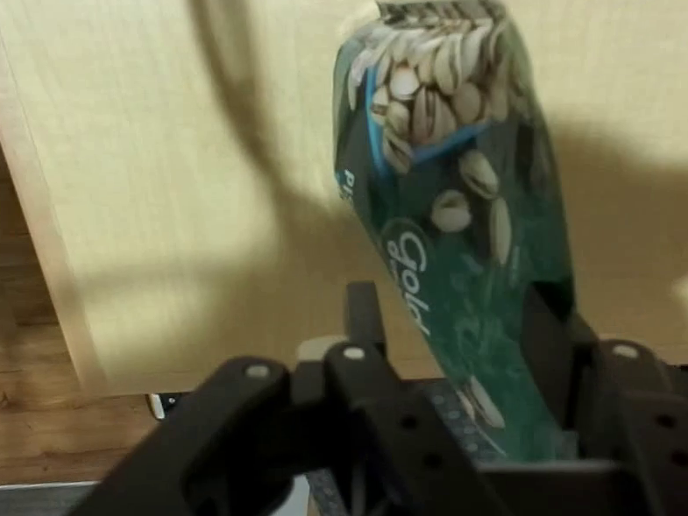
How far is the worktop at (x=126, y=123) located from the spot at pixel (x=568, y=151)? Reply in plain English.
The distance from the worktop at (x=126, y=123) to the spot at pixel (x=568, y=151) is 232mm.

i need the depth for the spot at pixel (x=197, y=51)
Reply in plain English.
The spot at pixel (x=197, y=51) has a depth from the camera of 321mm.

Which has the larger distance to the camera, the spot at pixel (x=598, y=26) or the spot at pixel (x=92, y=356)? Reply in plain English.
Between the spot at pixel (x=92, y=356) and the spot at pixel (x=598, y=26), the one that lies farther from the camera is the spot at pixel (x=92, y=356).

The spot at pixel (x=598, y=26) from the spot at pixel (x=36, y=351), distance? Reply in plain English.
Taking depth into account, the spot at pixel (x=598, y=26) and the spot at pixel (x=36, y=351) are 1333mm apart.

Estimate depth: the spot at pixel (x=36, y=351). Reply in plain English.
The depth of the spot at pixel (x=36, y=351) is 1352mm.

How far away from the viewer does the worktop at (x=126, y=123) sit? Reply in plain English.
From the look of it, the worktop at (x=126, y=123) is 338mm from the camera.

